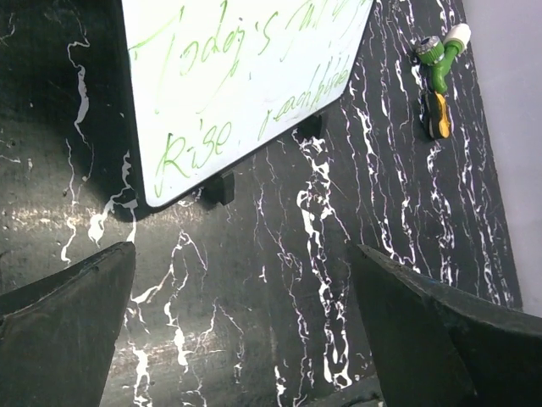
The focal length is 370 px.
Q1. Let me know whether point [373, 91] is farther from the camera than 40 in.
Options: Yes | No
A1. No

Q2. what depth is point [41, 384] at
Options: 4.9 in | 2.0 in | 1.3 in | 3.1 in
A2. 3.1 in

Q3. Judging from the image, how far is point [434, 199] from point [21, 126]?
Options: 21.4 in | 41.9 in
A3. 21.4 in

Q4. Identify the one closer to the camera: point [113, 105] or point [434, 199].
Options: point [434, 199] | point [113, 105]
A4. point [113, 105]

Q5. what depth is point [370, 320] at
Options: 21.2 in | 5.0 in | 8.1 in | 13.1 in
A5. 5.0 in

